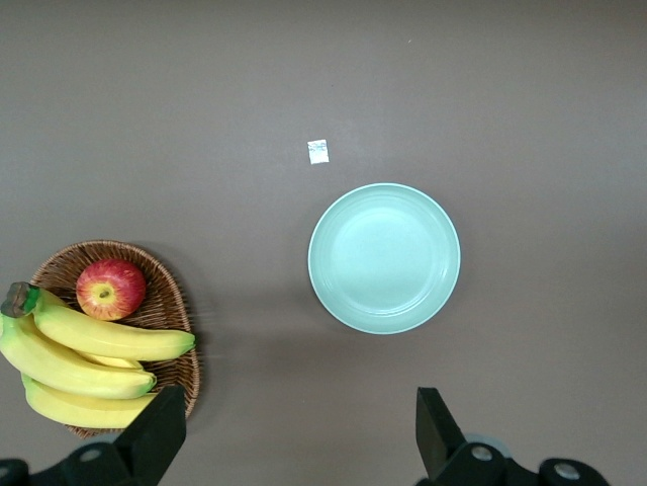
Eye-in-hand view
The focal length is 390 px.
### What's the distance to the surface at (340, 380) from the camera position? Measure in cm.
54.4 cm

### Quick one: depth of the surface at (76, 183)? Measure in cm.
51.0 cm

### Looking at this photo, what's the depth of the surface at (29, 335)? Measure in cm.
43.5 cm

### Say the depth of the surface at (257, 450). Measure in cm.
55.2 cm

